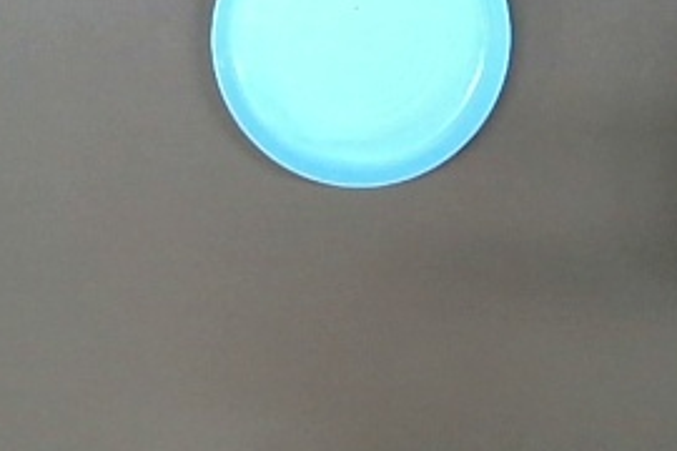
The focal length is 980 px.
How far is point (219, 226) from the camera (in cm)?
64.4
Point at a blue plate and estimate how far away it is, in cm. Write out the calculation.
Position in the image: (362, 13)
Edges: (211, 37), (510, 37)
Size in pixels = 510 - 211 = 299 px
Physical size ~ 18.7 cm
Depth = focal length * physical size / size in pixels = 980 * 18.7 / 299 = 61.3 cm
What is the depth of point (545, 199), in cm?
63.6
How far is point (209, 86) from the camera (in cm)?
63.0
